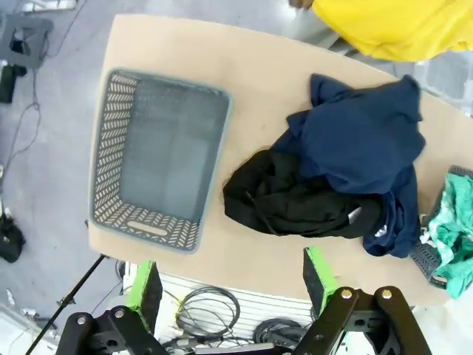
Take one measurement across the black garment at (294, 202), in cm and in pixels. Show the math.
Actual size ≈ 29.5 cm
Edges: (233, 172), (360, 235)
Size in pixels = √((360 − 233)² + (235 − 172)²) = 142 px
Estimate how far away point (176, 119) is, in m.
0.531
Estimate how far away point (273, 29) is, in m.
1.241
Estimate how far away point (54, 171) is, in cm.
152.0
